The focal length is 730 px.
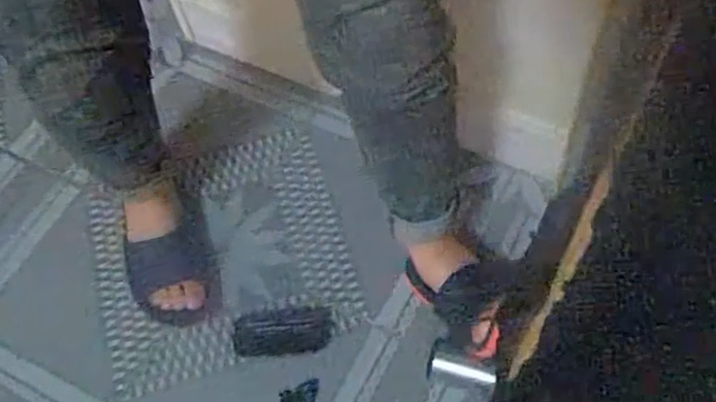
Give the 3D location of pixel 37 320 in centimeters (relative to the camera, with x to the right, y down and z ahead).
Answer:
(-40.4, 15.1, 94.6)

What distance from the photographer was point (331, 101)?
104.8 cm

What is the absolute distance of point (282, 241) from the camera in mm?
965

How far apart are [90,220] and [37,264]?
0.086m

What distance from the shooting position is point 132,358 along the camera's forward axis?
892 mm

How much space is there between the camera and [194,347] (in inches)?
35.32

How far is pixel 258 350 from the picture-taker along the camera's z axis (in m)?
0.897

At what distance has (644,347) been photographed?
43.9 cm

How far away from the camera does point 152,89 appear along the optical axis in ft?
3.453

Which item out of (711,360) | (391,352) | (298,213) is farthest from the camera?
(298,213)

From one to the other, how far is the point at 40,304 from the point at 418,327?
48.6 cm

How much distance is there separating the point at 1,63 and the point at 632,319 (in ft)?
3.463

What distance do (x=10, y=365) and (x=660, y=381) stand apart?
78.8cm

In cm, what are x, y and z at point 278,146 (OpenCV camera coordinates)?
(-11.0, -7.5, 102.4)

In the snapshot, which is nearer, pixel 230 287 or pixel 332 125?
pixel 230 287

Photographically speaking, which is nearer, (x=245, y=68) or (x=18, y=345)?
(x=18, y=345)

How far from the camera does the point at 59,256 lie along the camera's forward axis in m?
0.991

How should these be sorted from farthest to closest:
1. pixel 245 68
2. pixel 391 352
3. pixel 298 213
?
pixel 245 68
pixel 298 213
pixel 391 352

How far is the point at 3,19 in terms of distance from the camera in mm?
1183

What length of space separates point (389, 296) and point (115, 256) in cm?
36.6

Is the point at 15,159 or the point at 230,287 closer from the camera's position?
the point at 230,287

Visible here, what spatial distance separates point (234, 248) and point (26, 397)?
1.001 ft

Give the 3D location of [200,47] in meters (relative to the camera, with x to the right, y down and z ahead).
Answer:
(-0.230, -0.224, 1.096)
